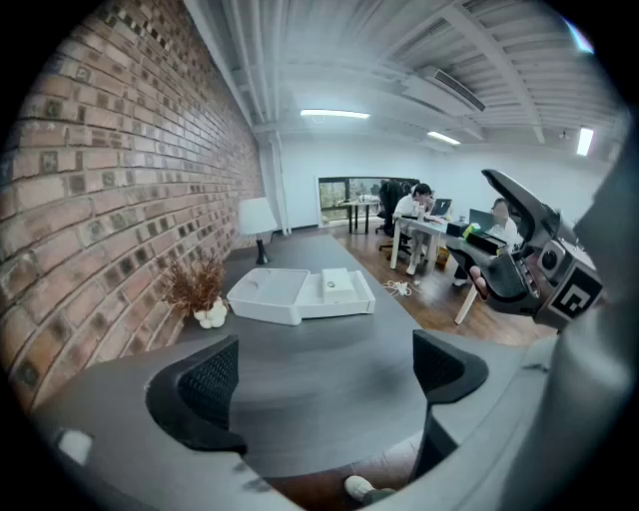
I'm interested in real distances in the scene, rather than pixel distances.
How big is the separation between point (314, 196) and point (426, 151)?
3.98m

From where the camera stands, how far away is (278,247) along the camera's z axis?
3.399 ft

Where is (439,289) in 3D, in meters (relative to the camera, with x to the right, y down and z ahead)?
(1.364, 0.399, 1.460)

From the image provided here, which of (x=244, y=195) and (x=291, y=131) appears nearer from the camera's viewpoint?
(x=244, y=195)

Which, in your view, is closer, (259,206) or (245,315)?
(245,315)

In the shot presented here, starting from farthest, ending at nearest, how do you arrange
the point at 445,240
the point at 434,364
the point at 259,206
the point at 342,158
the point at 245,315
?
the point at 342,158
the point at 445,240
the point at 259,206
the point at 245,315
the point at 434,364

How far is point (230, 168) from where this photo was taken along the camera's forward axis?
1145 millimetres

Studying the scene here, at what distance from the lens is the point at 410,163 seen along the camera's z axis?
371.9cm

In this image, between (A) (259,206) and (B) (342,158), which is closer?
(A) (259,206)

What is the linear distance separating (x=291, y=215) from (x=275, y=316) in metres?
3.54

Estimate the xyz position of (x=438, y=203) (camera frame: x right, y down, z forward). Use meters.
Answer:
(1.345, -0.606, 1.426)

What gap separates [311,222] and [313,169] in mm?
1338

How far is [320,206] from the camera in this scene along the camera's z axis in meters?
3.90

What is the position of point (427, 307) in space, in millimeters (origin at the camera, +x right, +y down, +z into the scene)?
(1046, 518, 1264)

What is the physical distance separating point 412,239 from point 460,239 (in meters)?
0.79

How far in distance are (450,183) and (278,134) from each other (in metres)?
4.77

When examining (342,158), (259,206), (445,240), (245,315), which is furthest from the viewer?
(342,158)

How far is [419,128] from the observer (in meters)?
2.71

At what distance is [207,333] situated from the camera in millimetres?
383

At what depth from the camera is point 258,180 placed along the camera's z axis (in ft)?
8.41

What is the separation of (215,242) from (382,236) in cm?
308.9

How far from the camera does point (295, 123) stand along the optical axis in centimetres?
240.0

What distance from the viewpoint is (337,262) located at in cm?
77.2
